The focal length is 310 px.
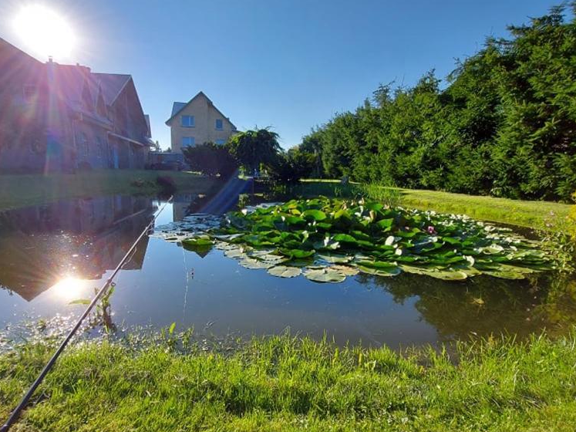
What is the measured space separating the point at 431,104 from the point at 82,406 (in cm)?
1465

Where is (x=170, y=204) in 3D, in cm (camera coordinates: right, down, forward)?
(-486, -43, 1212)

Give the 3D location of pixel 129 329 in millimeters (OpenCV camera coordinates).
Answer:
(-1519, 1088, 2726)

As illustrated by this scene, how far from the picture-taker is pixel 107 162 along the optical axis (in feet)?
68.3

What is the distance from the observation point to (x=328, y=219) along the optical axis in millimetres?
6101

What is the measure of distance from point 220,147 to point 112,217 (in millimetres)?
11561

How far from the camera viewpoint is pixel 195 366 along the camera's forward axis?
210cm

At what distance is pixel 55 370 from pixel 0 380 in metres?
0.32

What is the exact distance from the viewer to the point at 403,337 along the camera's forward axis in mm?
3023

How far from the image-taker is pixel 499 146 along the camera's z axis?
10.4m

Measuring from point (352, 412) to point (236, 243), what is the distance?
14.2 ft

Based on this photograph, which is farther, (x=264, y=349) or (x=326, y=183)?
(x=326, y=183)

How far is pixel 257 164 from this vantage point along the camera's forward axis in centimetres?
1827

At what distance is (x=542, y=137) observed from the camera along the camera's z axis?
367 inches

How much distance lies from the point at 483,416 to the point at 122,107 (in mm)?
29101

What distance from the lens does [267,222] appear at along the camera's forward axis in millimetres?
6268

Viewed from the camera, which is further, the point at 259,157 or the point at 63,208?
the point at 259,157

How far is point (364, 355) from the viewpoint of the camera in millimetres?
2497

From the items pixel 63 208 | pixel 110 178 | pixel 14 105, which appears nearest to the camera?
pixel 63 208

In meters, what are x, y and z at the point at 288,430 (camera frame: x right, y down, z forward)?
(0.00, 1.14, 1.58)

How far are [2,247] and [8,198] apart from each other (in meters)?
5.56

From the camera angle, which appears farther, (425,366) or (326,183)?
(326,183)

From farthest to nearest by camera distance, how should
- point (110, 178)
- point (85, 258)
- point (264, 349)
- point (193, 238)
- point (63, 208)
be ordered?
point (110, 178), point (63, 208), point (193, 238), point (85, 258), point (264, 349)
